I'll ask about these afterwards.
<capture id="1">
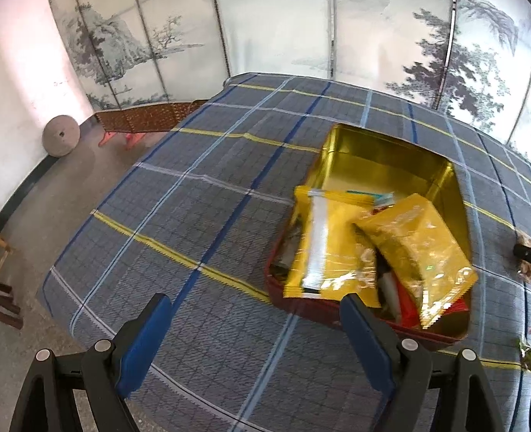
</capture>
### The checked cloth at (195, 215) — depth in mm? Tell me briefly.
268 millimetres.

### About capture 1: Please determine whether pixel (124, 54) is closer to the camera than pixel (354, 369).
no

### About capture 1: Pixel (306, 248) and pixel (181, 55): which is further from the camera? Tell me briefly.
Pixel (181, 55) is the more distant one.

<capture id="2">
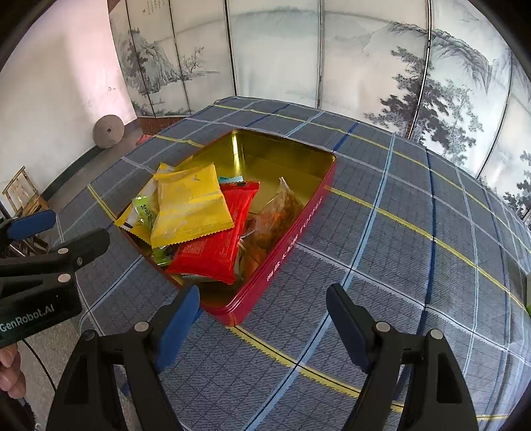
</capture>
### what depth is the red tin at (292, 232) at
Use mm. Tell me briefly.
Maybe 173 millimetres.

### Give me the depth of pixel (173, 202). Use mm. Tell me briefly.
That's 170 millimetres.

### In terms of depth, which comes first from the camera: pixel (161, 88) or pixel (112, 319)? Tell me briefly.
Pixel (112, 319) is closer.

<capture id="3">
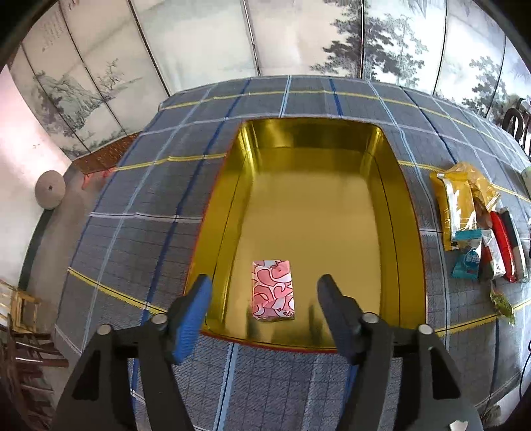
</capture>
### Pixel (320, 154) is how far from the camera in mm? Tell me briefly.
About 250 millimetres.

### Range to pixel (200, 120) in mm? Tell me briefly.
Roughly 352 millimetres from the viewpoint.

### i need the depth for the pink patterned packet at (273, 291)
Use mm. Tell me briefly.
Approximately 148 millimetres.

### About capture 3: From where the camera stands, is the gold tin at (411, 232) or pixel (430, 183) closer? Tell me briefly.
Pretty sure it's the gold tin at (411, 232).

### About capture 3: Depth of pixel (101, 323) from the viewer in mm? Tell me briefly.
It's about 171 millimetres away.

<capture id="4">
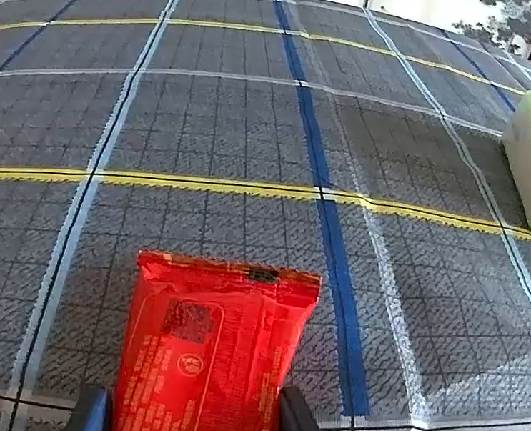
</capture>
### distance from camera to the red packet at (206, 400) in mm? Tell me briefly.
105 millimetres.

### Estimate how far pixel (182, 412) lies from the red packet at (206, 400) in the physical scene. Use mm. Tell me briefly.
~7 millimetres

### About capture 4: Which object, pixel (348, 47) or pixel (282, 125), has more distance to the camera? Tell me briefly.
Pixel (348, 47) is further.

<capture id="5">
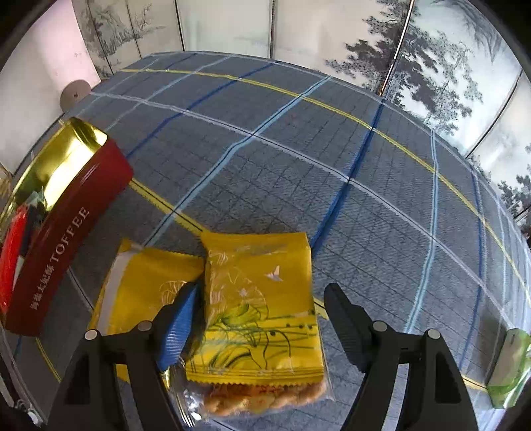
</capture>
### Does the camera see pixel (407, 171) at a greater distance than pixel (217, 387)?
yes

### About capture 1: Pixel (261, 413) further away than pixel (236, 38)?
no

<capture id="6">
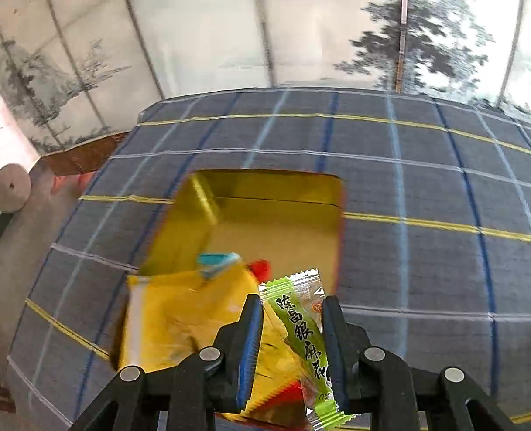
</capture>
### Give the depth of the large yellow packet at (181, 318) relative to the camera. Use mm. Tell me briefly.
Maybe 180 millimetres.

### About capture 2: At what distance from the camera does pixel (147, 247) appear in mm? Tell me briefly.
About 180 millimetres.

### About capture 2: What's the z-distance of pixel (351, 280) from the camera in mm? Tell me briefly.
Approximately 189 millimetres.

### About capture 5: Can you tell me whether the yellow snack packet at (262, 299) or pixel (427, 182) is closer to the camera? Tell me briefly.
That's the yellow snack packet at (262, 299).

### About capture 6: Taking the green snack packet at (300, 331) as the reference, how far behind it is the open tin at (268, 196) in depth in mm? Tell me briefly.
About 207 millimetres further away.

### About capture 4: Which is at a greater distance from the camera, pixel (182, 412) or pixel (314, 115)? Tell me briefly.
pixel (314, 115)

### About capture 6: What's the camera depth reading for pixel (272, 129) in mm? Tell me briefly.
About 429 millimetres.

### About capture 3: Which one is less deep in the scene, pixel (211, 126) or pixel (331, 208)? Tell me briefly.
Closer: pixel (331, 208)

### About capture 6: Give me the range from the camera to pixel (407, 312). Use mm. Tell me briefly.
Roughly 208 millimetres.

